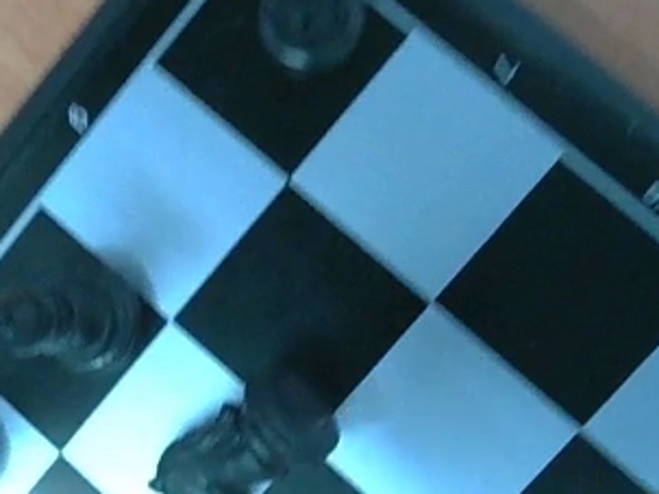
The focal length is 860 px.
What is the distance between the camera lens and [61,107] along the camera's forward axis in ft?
0.492

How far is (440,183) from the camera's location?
0.471ft

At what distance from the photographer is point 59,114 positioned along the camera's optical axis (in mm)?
150

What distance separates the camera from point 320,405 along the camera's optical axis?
14.2 centimetres

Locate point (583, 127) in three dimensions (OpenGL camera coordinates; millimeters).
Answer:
(40, 19, -142)

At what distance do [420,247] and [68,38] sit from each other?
82 mm

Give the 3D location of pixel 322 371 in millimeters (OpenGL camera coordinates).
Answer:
(-1, -21, -144)

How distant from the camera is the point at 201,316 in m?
0.146

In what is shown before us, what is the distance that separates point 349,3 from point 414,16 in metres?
0.011

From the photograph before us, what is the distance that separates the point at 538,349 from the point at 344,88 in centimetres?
5.4

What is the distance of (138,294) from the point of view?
14.7 cm

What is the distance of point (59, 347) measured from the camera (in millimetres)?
127

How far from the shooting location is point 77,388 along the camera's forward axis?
0.482ft

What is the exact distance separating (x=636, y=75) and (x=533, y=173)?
0.105ft

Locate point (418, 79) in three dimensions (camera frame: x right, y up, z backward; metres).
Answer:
(0.014, 0.027, -0.145)

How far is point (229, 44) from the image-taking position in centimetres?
14.7

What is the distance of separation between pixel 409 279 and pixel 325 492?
3.9cm
